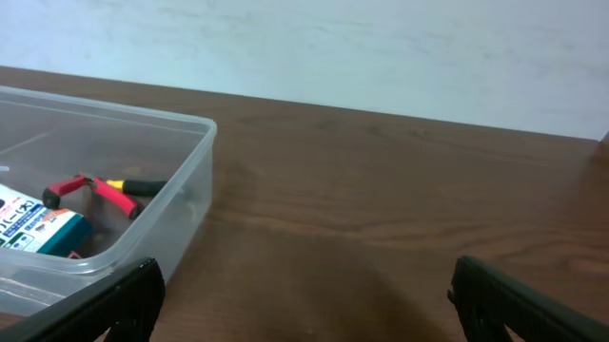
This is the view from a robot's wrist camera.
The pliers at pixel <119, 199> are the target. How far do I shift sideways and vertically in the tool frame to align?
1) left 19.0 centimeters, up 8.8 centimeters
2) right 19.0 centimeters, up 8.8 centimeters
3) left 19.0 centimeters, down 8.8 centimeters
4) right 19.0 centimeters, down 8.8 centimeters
3
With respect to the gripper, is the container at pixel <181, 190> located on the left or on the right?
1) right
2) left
2
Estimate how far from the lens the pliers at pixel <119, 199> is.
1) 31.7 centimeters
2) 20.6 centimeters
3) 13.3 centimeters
1
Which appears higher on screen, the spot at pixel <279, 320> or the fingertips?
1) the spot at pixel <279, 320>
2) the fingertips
2
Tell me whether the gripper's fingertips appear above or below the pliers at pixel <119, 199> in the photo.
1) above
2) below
2
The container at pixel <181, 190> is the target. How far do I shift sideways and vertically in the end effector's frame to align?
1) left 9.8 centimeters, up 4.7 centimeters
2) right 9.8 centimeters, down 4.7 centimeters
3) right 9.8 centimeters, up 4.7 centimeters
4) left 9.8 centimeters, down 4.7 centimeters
4
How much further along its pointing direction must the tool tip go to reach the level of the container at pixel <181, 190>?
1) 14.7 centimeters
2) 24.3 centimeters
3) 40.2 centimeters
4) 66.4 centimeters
1
